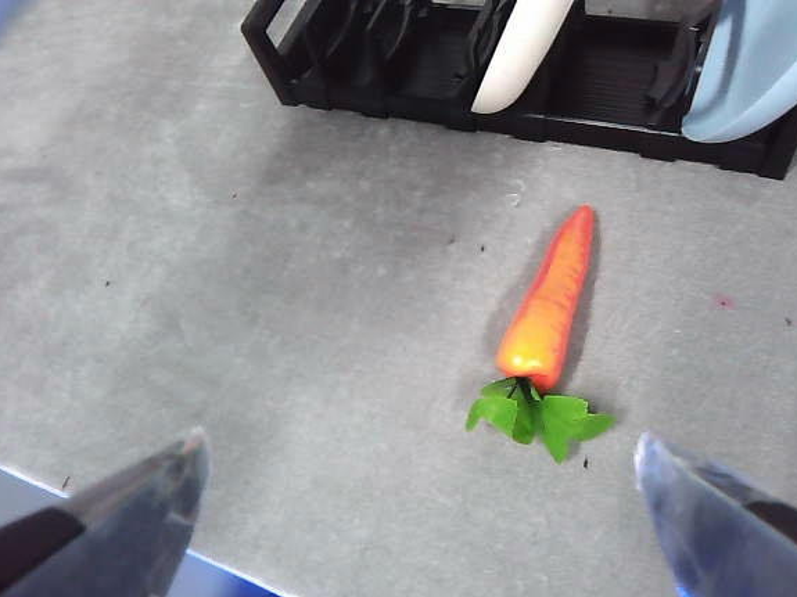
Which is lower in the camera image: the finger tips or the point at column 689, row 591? the point at column 689, row 591
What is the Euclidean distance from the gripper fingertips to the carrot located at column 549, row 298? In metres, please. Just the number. 0.259
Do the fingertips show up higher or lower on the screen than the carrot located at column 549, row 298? lower
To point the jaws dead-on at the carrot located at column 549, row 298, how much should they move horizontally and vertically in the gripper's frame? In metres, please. 0.074 to the right, 0.046 down
